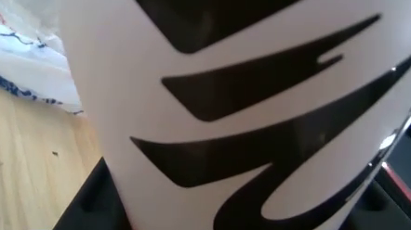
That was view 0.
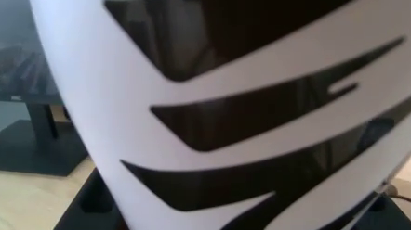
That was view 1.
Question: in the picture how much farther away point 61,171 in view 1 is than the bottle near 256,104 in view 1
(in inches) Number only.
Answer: 17.6

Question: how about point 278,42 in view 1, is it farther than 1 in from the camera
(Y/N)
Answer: Y

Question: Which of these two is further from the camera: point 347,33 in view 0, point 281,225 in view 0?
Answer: point 281,225 in view 0

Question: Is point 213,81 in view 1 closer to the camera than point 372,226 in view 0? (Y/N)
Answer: Y

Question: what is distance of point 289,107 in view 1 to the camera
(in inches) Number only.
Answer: 1.8

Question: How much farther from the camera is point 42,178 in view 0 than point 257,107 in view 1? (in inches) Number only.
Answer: 7.1

